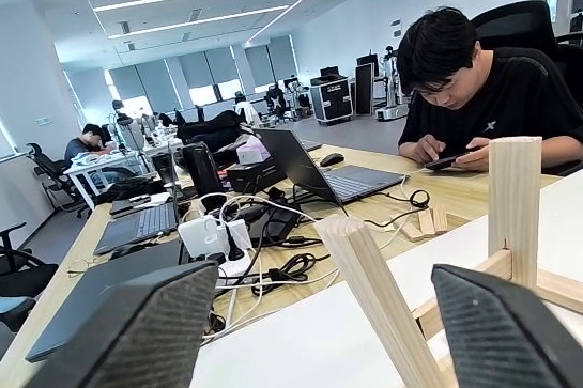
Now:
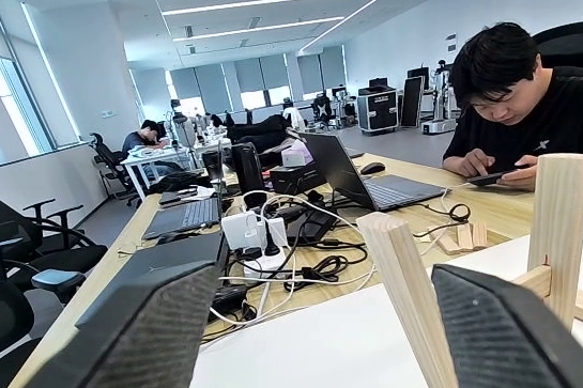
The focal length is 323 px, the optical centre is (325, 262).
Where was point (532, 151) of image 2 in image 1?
[481, 132]
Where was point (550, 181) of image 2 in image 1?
[502, 165]
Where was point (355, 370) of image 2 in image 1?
[332, 371]
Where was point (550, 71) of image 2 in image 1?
[491, 53]
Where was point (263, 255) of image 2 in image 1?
[227, 261]
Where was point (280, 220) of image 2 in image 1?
[241, 222]
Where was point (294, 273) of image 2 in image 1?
[261, 276]
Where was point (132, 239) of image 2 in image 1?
[82, 256]
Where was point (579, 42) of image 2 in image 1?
[517, 22]
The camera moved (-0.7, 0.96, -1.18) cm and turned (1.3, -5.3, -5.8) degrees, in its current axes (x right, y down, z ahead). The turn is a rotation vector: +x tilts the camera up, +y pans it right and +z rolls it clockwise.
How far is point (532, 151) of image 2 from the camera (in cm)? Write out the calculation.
Match in image 1: (481, 132)
Lens distortion: small
With the camera's turn undone = (481, 132) rotated by (-1.3, 5.3, 5.8) degrees = (531, 152)
Parallax in x = 531 - 532 = -1 px, too small to triangulate
Depth: about 92.8 cm
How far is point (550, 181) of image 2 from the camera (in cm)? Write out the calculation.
Match in image 1: (502, 165)
Lens distortion: small
With the camera's turn undone = (502, 165) rotated by (-1.3, 5.3, 5.8) degrees = (551, 188)
Parallax in y = 188 - 181 = 7 px, too small to triangulate
Depth: about 27.4 cm
